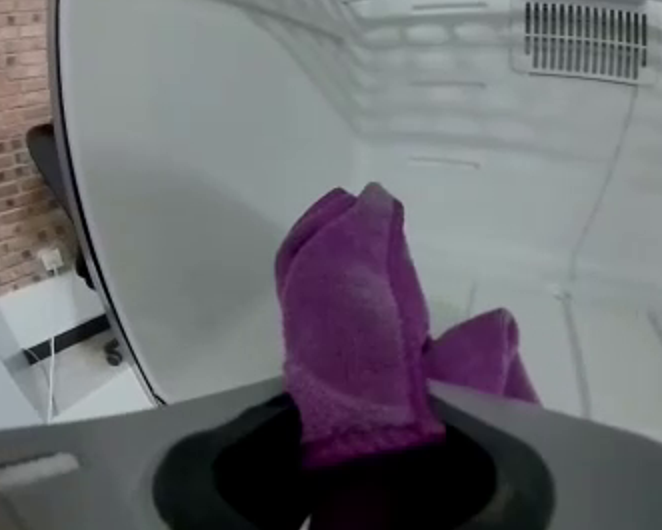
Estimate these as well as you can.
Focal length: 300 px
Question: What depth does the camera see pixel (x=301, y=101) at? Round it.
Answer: Approximately 7 in

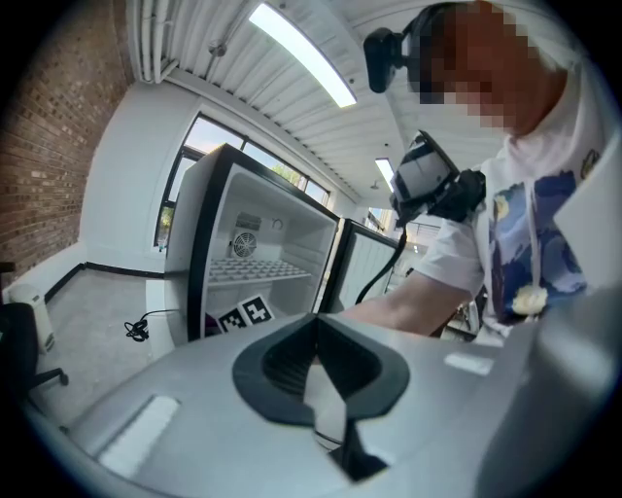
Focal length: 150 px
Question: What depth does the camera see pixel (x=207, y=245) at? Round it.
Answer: Approximately 7 in

